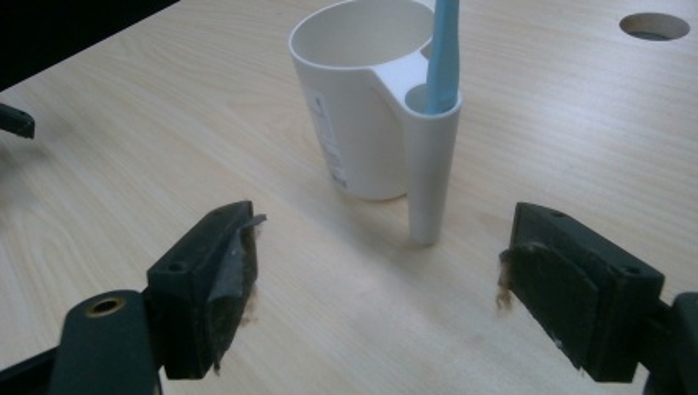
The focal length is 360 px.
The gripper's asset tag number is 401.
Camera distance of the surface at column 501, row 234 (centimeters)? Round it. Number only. 20
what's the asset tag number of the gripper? The gripper's asset tag number is 401.
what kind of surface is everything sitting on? It's a tabletop with a light wood-grain finish.
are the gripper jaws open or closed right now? open
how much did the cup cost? can't tell from the photo
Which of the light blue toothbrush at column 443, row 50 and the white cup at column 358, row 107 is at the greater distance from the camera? white cup
